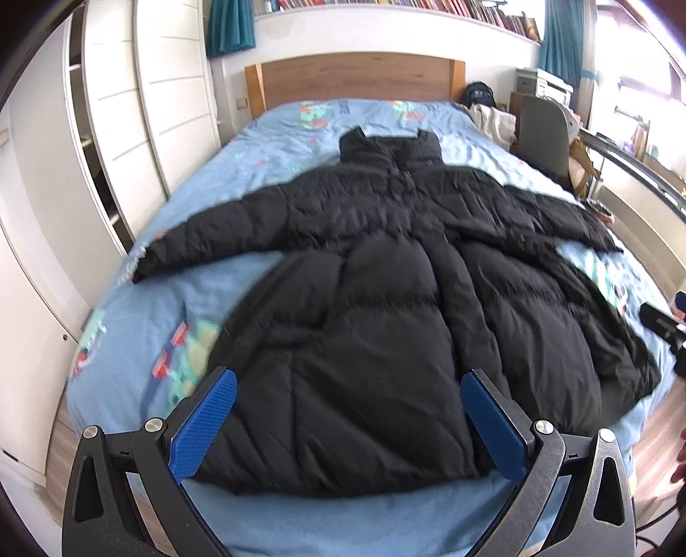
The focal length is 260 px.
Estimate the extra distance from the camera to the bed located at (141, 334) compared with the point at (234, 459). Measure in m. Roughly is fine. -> My estimate is 0.16 m.
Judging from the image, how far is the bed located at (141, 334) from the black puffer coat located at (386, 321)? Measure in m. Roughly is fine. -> Somewhere around 0.40 m.
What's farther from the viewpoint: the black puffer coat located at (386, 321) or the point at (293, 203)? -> The point at (293, 203), it's more distant.
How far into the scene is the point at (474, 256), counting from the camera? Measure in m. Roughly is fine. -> Roughly 0.32 m.
